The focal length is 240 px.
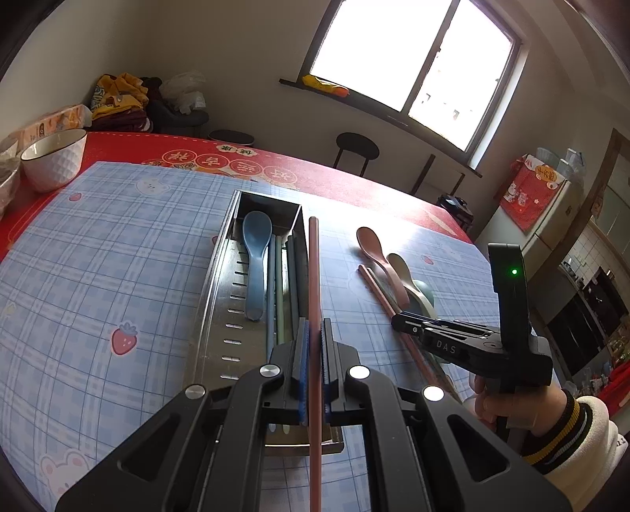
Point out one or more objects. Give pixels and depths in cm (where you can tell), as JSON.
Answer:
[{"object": "red table", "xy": [117, 145]}, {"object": "blue checked mat", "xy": [98, 256]}, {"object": "pink chopstick", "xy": [314, 275], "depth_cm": 14.4}, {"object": "blue spoon", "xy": [255, 252], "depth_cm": 25.4}, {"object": "steel utensil tray", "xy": [214, 291]}, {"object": "white bowl", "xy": [53, 157]}]

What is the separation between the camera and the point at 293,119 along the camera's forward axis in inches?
43.86

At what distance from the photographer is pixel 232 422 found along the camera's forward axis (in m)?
0.054

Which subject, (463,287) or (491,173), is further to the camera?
(491,173)

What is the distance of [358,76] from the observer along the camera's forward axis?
3.610 feet

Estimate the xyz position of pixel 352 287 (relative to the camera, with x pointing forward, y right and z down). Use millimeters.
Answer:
(292, 49, 31)

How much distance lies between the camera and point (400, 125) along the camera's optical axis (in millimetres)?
1204

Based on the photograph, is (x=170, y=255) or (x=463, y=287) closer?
(x=170, y=255)

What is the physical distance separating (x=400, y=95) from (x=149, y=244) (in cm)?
158.6

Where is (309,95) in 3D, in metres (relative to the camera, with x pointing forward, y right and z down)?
(1.040, -0.017, -0.855)

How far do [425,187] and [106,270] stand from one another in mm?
1748

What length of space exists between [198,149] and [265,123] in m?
0.801

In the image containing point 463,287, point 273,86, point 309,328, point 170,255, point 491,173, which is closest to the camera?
point 309,328

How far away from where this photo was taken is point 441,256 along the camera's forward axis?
1.496 ft

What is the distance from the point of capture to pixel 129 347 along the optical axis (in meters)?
0.142

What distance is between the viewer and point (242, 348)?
18.5 cm

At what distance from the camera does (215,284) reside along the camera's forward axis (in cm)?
22.1

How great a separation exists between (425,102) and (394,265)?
1530 millimetres
